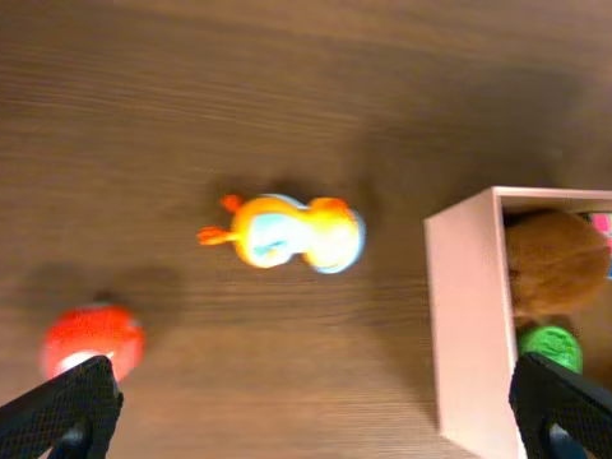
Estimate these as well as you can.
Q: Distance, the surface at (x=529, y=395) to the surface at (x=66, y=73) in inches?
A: Measured in 3D, the distance from the surface at (x=529, y=395) to the surface at (x=66, y=73) is 16.0 inches.
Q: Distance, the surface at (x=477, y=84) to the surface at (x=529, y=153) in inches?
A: Measured in 3D, the distance from the surface at (x=477, y=84) to the surface at (x=529, y=153) is 3.5 inches.
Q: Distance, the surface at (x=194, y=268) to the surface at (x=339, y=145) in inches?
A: Measured in 3D, the distance from the surface at (x=194, y=268) to the surface at (x=339, y=145) is 6.7 inches.
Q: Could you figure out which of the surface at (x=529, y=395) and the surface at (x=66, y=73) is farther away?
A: Looking at the surface at (x=529, y=395) and the surface at (x=66, y=73), the one further back is the surface at (x=66, y=73).
